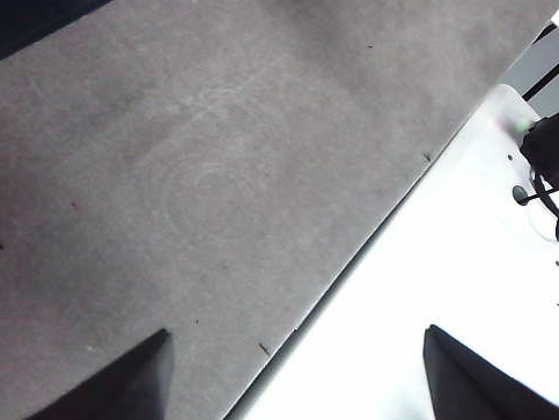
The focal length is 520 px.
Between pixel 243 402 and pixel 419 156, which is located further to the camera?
pixel 419 156

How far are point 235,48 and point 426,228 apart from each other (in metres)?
0.202

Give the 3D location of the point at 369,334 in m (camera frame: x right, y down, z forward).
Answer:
(0.063, 0.087, 0.361)

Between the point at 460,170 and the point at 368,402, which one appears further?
the point at 460,170

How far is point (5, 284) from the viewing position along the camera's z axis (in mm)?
277

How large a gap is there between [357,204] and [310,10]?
16.9cm

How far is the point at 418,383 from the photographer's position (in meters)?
0.365

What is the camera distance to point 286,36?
0.416m

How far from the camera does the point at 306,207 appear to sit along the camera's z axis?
1.219ft

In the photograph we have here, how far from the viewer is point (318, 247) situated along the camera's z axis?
36.5 cm

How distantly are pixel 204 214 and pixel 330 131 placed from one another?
0.128m

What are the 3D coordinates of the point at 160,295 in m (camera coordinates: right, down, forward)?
(-0.069, 0.050, 0.308)

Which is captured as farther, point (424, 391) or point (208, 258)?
point (424, 391)

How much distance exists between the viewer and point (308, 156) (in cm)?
38.7

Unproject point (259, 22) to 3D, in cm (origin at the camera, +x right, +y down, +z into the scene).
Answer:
(-1.5, -14.4, 40.8)

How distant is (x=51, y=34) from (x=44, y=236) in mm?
130

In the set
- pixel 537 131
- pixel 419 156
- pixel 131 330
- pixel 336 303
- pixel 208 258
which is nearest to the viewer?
pixel 131 330

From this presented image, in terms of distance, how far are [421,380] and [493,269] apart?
123 millimetres

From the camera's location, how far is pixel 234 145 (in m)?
0.362

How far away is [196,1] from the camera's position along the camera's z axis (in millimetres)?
388

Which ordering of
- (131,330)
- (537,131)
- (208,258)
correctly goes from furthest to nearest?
(537,131) → (208,258) → (131,330)

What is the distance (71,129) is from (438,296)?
0.922ft

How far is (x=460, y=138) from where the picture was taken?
466mm
